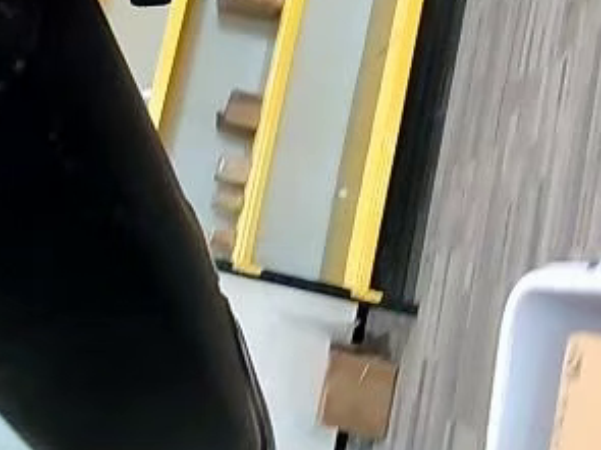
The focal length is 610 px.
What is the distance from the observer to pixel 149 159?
0.214 feet

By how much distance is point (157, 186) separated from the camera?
0.067 m

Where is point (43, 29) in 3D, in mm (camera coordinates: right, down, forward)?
(-22, -17, 50)

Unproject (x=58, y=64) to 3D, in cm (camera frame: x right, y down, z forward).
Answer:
(-2.2, -1.5, 5.2)

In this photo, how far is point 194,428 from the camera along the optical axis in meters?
0.087

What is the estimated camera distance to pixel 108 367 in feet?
0.239

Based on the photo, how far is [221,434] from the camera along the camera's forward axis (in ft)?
0.303

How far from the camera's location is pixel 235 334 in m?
0.090

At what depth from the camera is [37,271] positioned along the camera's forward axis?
2.40 inches

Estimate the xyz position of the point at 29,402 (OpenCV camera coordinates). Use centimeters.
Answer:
(-3.2, 2.2, 7.2)

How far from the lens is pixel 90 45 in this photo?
0.180ft

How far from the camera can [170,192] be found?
70 millimetres
